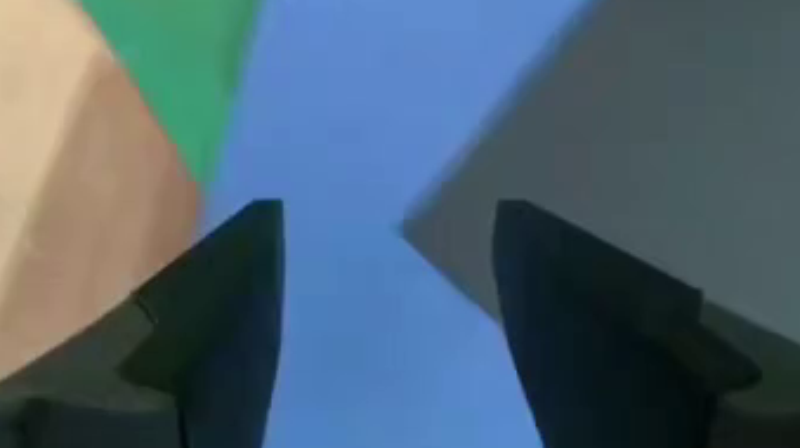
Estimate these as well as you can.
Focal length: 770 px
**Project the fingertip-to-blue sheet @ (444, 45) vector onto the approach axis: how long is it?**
48 mm

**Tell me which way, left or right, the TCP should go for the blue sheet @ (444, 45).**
right

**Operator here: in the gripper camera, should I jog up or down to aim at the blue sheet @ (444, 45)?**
up

